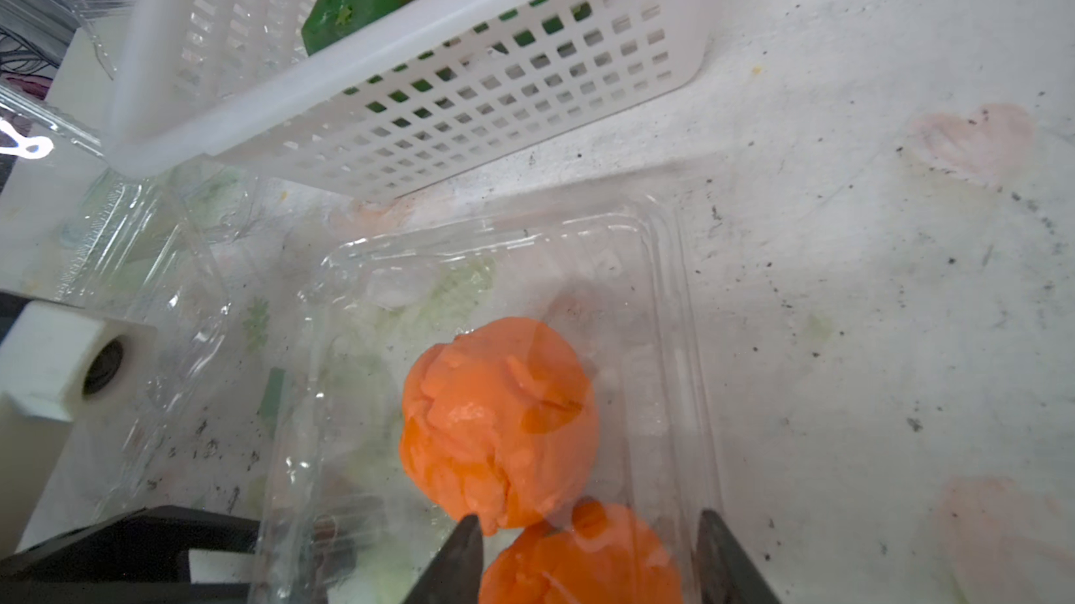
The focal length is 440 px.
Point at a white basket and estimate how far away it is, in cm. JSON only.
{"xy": [568, 31], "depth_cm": 15.0}
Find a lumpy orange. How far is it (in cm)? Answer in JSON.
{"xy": [498, 439], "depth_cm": 13.2}
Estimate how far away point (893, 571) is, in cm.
13.4
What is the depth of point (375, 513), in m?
0.197
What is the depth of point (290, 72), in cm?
13.6
